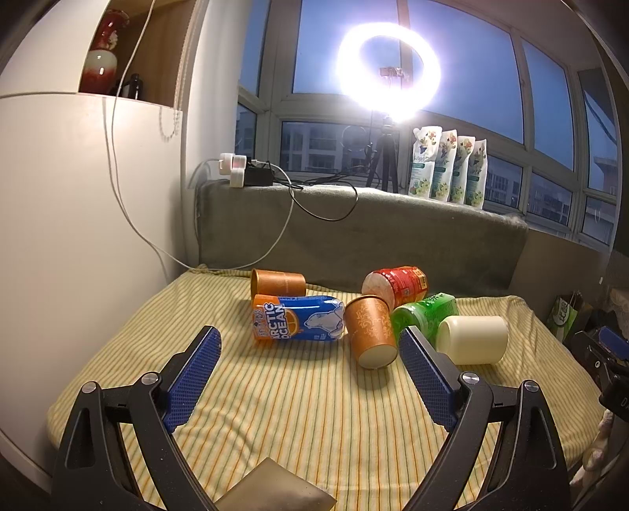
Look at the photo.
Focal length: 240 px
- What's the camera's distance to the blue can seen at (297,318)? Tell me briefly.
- Maybe 305 mm.
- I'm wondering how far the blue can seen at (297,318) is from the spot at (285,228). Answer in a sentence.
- The distance is about 228 mm.
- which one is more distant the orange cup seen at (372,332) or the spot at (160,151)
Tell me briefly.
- The spot at (160,151), by depth.
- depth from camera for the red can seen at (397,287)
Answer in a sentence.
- That's 350 mm.
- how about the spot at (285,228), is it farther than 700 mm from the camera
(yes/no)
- No.
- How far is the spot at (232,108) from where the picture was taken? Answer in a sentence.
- I'd say 663 mm.
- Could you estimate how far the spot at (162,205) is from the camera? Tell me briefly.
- Looks like 451 mm.
